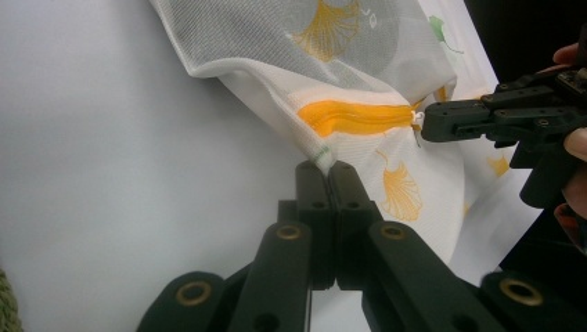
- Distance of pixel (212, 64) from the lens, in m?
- 0.139 m
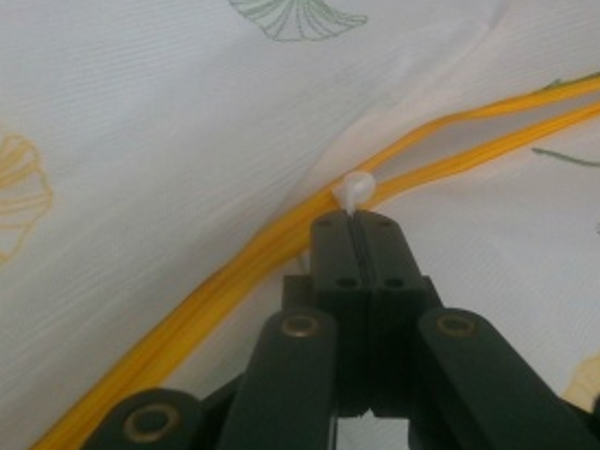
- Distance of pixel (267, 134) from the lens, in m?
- 0.122 m
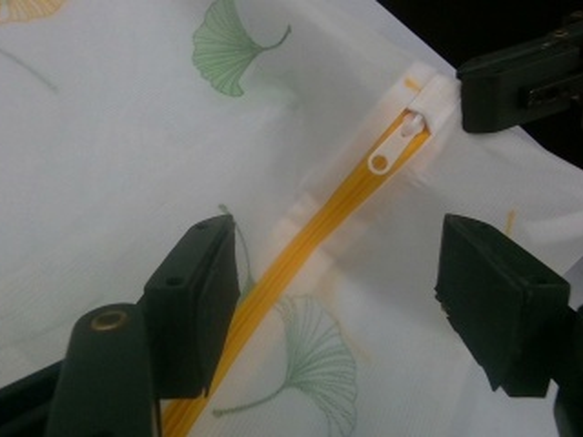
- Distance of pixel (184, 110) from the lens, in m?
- 0.178 m
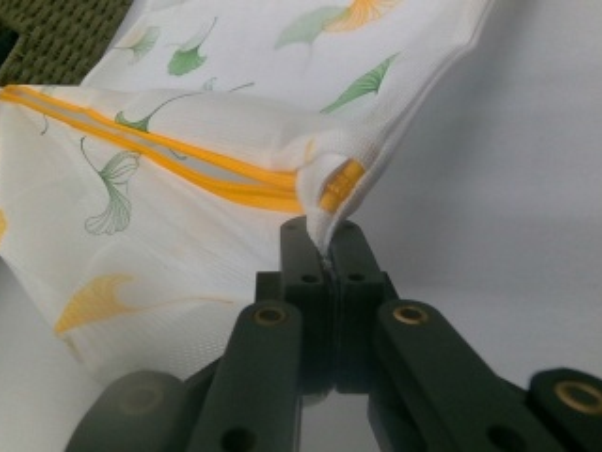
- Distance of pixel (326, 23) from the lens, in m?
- 0.256 m
